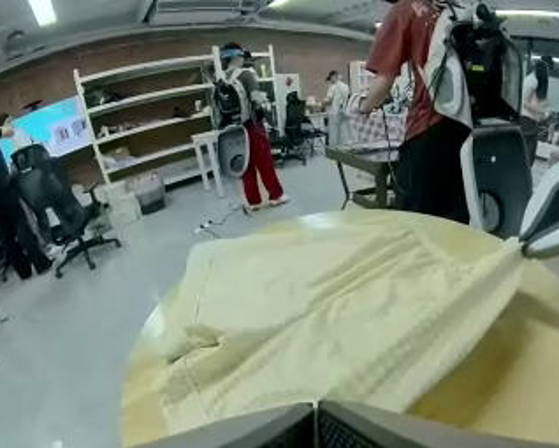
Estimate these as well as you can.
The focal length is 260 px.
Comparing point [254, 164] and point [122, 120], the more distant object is point [122, 120].
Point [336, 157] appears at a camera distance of 168 centimetres.
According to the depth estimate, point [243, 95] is 237 centimetres from the camera.
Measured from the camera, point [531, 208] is 20 centimetres away.
